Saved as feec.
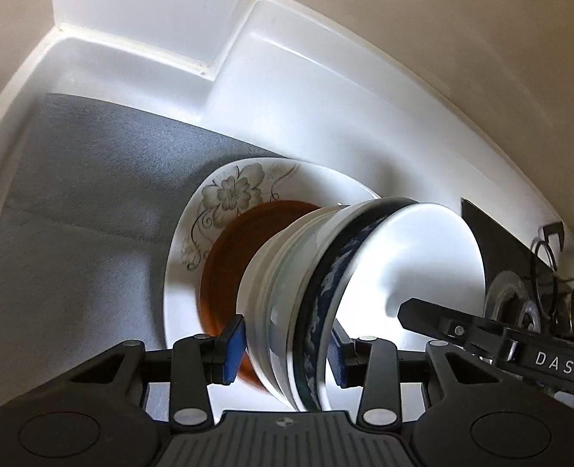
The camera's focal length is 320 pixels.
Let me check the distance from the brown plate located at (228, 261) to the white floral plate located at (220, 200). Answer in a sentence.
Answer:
The estimated distance from the white floral plate located at (220, 200) to the brown plate located at (228, 261) is 4.4 cm.
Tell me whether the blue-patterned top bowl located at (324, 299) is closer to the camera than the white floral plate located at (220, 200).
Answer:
yes
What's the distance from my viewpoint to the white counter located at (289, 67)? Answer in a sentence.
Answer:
The white counter located at (289, 67) sits 32.9 cm from the camera.
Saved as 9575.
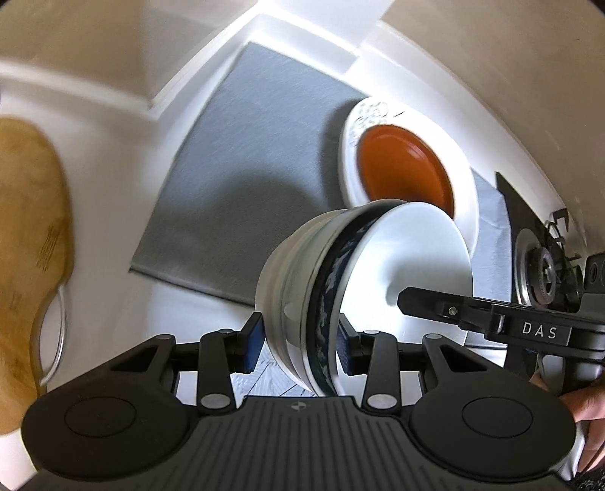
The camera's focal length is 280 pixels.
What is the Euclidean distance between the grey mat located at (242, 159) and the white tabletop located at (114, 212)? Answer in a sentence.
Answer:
The vector from the grey mat located at (242, 159) to the white tabletop located at (114, 212) has a length of 13.0 cm.
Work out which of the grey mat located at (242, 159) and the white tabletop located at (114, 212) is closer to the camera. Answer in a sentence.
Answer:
From the camera's viewpoint, the closer of the grey mat located at (242, 159) and the white tabletop located at (114, 212) is the white tabletop.
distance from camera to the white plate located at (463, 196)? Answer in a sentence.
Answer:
Looking through the camera, the white plate located at (463, 196) is about 33.3 cm away.
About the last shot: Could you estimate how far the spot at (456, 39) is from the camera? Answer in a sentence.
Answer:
The camera is separated from the spot at (456, 39) by 31.8 cm.
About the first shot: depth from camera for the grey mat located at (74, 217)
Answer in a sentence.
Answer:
Seen from the camera, the grey mat located at (74, 217) lies at a depth of 19.9 cm.
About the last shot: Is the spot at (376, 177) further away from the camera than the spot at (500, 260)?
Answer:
no
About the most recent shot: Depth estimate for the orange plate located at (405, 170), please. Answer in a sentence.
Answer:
The distance between the lens and the orange plate located at (405, 170) is 32.1 cm.
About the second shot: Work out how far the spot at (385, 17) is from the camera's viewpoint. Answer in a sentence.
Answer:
Along the camera's viewing axis, the spot at (385, 17) is 33.4 cm out.
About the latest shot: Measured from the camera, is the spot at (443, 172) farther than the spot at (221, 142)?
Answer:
yes
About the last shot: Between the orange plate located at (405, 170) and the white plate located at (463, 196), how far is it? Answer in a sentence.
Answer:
The orange plate located at (405, 170) lies at a distance from the white plate located at (463, 196) of about 9.7 cm.
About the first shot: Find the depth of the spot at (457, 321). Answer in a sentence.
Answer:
The photo places the spot at (457, 321) at a depth of 16.8 cm.
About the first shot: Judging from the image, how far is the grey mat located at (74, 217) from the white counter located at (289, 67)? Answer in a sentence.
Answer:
The distance separating the grey mat located at (74, 217) and the white counter located at (289, 67) is roughly 26.8 cm.
